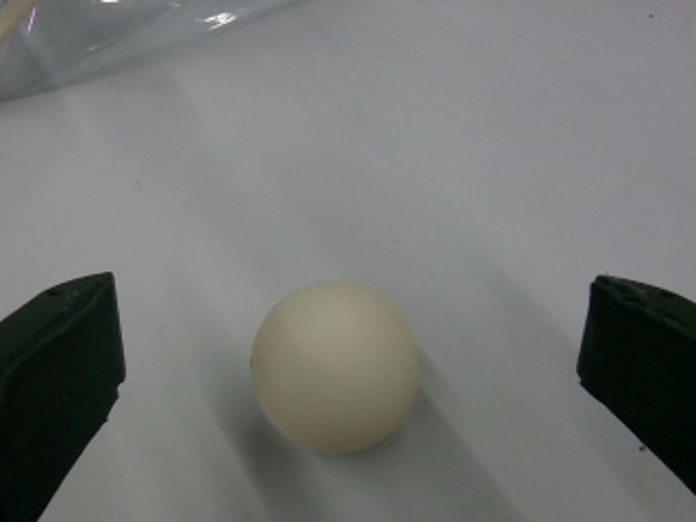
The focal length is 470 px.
Q: Distance from the surface at (175, 312) to the surface at (694, 392)?
A: From the surface at (694, 392) to the surface at (175, 312) it is 0.120 meters.
Q: What's the depth to the surface at (612, 135)?
A: The distance between the camera and the surface at (612, 135) comes out to 0.190 meters.
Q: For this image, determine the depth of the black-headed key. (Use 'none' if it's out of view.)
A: none
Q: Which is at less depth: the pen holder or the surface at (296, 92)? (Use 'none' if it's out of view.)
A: none
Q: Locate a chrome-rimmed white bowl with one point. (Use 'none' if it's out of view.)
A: none
